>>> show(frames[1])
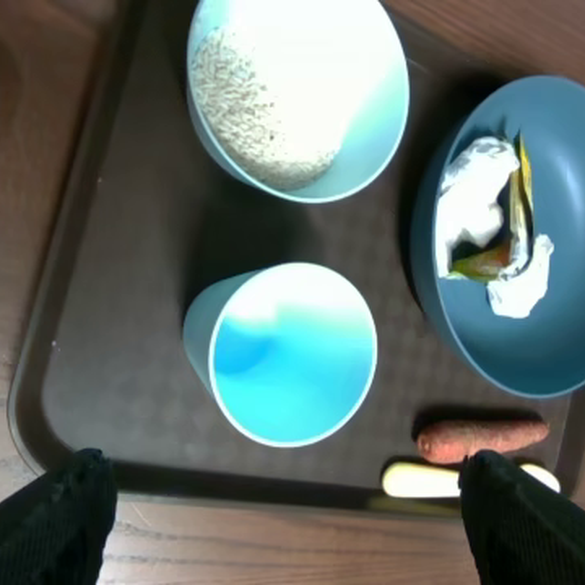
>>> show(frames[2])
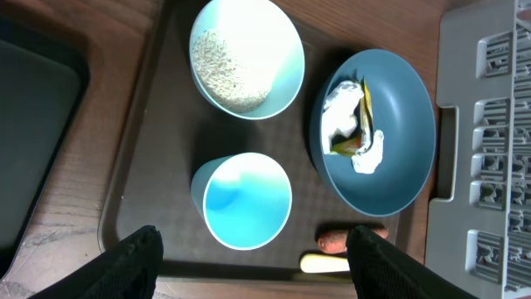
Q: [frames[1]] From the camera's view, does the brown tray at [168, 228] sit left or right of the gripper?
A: Left.
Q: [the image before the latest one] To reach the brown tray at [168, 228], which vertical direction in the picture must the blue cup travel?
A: Up.
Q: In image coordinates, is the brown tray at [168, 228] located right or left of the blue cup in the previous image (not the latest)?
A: Left.
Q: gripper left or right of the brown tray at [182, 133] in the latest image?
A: Right.
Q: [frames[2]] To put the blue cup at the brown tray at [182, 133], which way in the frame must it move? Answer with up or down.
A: Up.
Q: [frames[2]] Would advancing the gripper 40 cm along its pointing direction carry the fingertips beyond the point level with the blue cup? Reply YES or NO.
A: YES.
